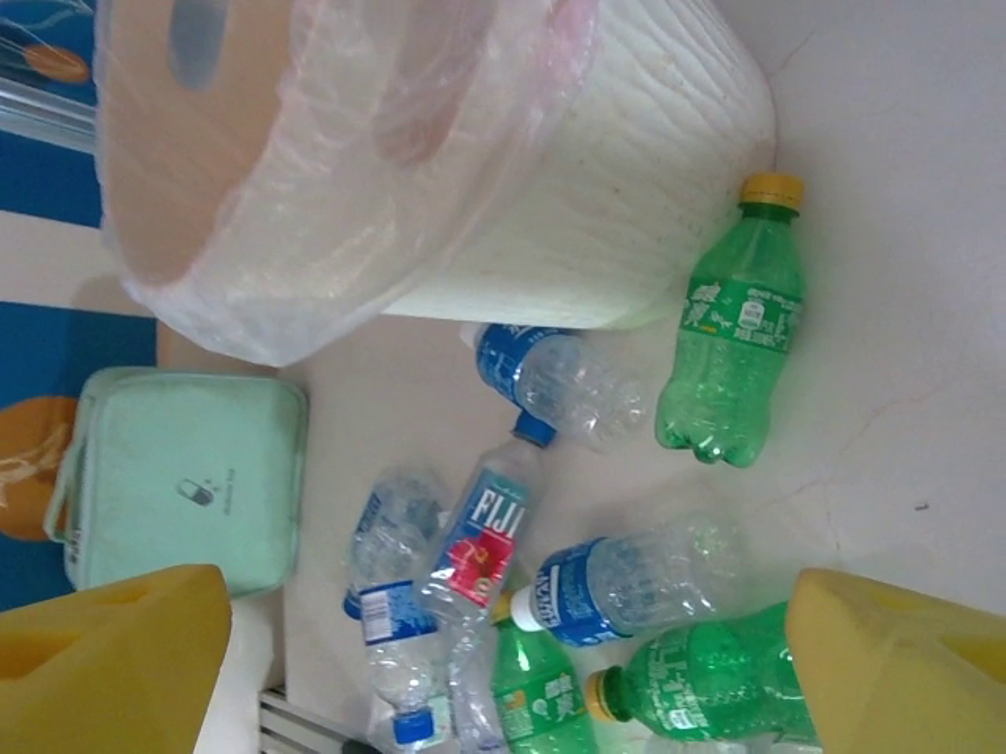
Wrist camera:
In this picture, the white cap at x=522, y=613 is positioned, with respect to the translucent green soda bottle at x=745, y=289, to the left.
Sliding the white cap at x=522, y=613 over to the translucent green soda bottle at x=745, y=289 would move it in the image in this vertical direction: up.
